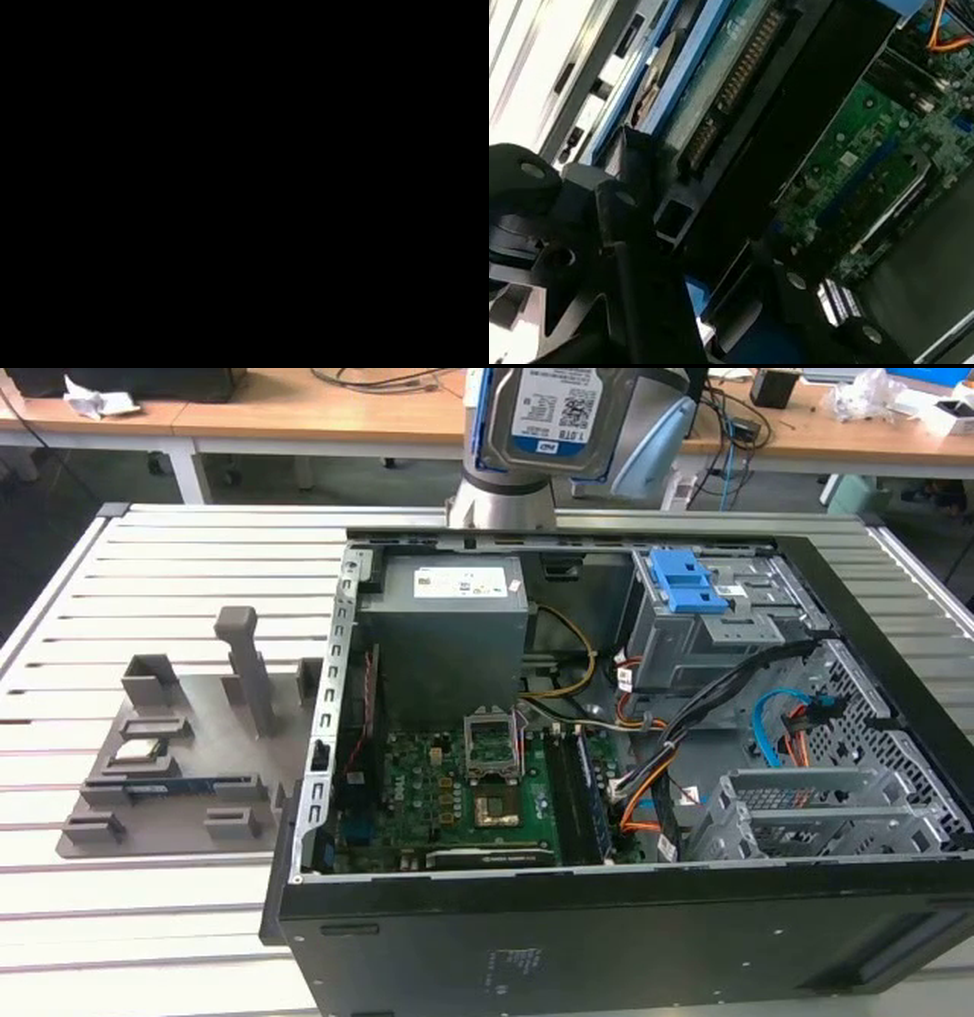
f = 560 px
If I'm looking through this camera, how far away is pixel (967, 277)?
18.7 inches
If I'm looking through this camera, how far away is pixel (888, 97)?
20.3 inches
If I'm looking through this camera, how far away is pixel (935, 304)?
19.3 inches
